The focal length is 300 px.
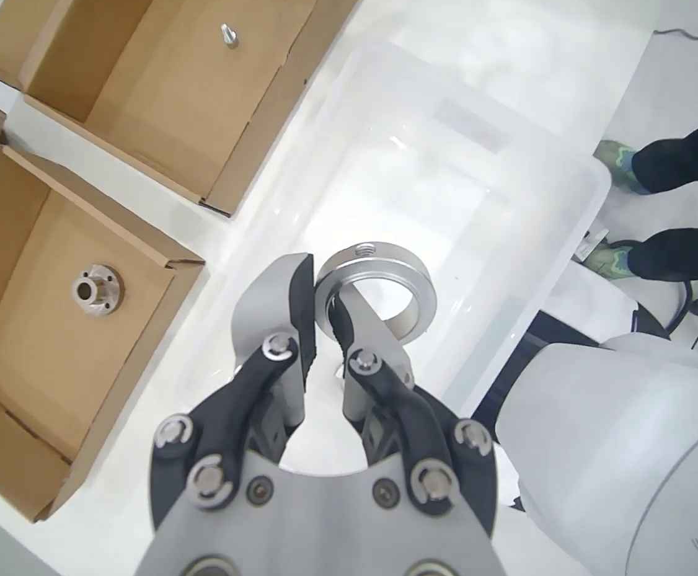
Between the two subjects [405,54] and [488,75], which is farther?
[488,75]

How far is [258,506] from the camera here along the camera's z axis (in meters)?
0.056

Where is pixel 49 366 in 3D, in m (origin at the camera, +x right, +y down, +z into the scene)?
(-0.350, 0.093, 0.302)

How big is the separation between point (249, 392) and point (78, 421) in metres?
0.395

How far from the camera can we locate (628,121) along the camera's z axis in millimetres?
1036

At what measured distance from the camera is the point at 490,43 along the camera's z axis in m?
0.286

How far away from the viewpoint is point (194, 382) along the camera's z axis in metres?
0.255

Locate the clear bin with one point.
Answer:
(591, 189)

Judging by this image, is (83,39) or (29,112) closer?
(83,39)

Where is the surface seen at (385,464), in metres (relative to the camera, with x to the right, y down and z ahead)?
(0.008, 0.039, 0.065)

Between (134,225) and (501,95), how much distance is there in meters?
0.377

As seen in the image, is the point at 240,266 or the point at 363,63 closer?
the point at 363,63

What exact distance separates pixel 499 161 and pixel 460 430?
0.963 feet

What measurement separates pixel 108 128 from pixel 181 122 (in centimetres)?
8.5

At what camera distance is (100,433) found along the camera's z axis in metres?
0.273

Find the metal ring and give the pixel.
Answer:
(418, 290)

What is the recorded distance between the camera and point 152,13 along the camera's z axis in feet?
0.909

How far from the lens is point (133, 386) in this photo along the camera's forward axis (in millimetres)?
296

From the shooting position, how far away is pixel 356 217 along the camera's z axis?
0.297 meters
